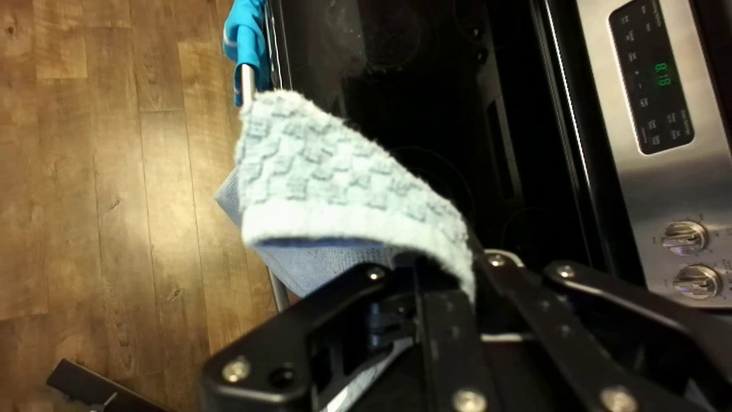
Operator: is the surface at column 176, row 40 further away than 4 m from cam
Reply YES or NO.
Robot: NO
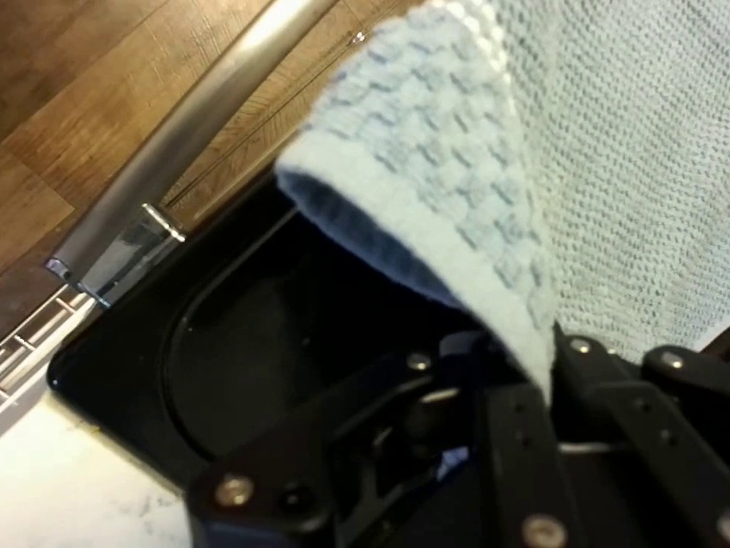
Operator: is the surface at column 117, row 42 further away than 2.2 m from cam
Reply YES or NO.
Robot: NO
